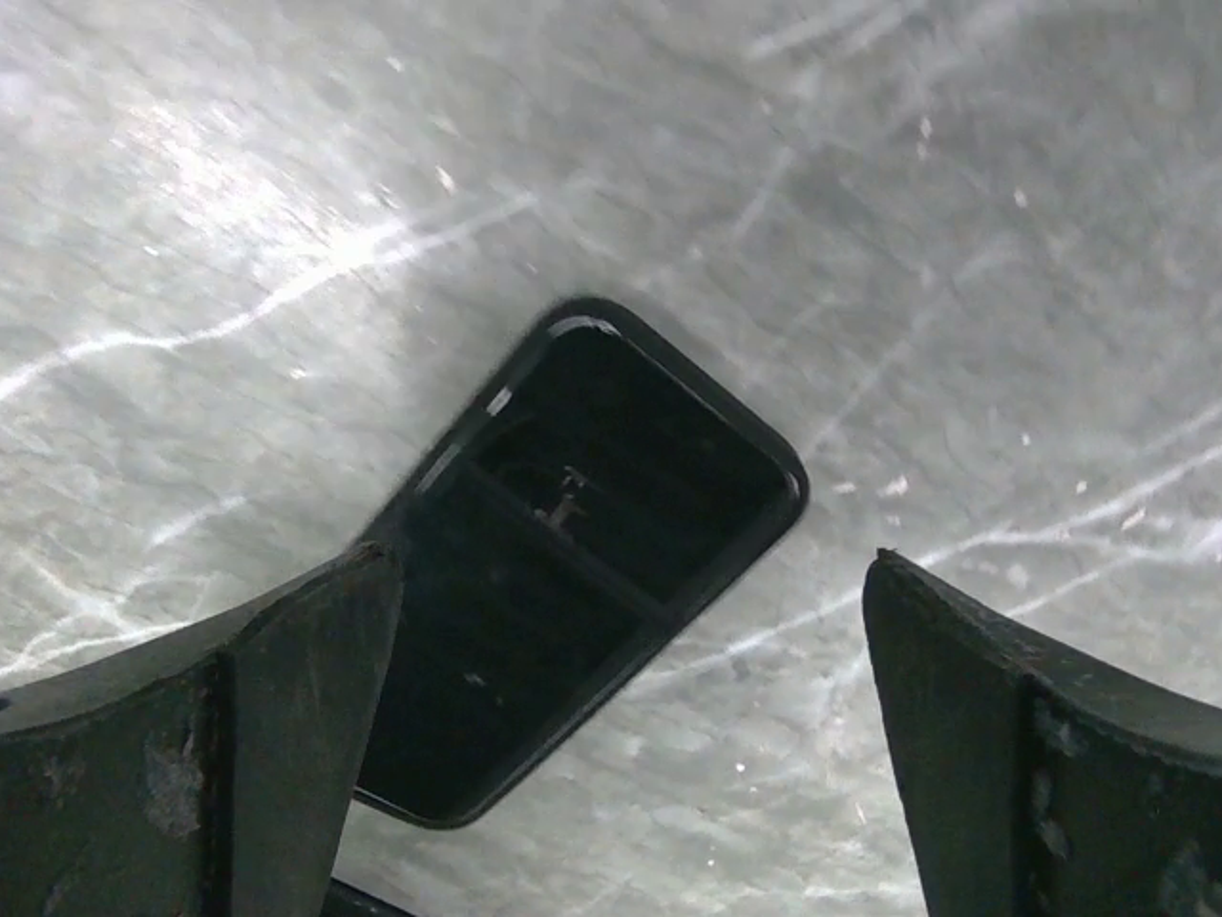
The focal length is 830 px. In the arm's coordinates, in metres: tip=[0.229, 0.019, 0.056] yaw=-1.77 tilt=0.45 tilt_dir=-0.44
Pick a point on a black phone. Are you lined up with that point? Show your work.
Black phone: at (606, 488)
Going straight down, the gripper lands at: (616, 464)
Error right in the image ~ -0.002 m
Error up in the image ~ -0.005 m
Image right, in the arm's axes = (cos(yaw), sin(yaw)) = (cos(-1.77), sin(-1.77)) = (-0.198, -0.980)
Image up, in the arm's axes = (-sin(yaw), cos(yaw)) = (0.980, -0.198)
Move = error right * image right + error up * image up = -0.002 * (-0.198, -0.980) + (-0.005) * (0.980, -0.198) = (-0.005, 0.003) m
New position = tip + move = (0.229, 0.019) + (-0.005, 0.003) = (0.224, 0.022) m
Distance to move = sqrt((-0.005)**2 + 0.003**2) = 0.006 m
Lined up (within 0.02 m)? 0.006 < 0.02, so yes
